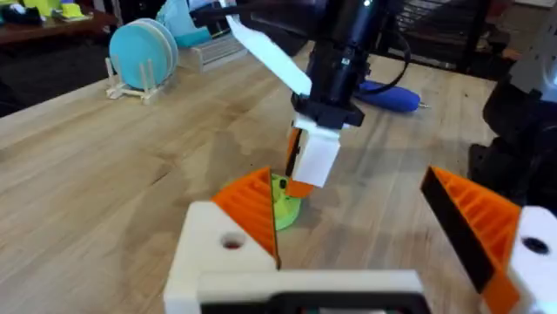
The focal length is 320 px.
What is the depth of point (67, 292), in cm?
29.2
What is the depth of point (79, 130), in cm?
50.3
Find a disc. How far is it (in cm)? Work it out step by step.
Position in the image: (284, 208)
Edges: (285, 176), (288, 226)
Size in pixels = √((288 - 285)² + (226 - 176)²) = 50 px
Real size ≈ 6.1 cm
Distance = focal length · real size / size in pixels = 320 · 6.1 / 50 = 39.0 cm
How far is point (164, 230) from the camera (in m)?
0.357
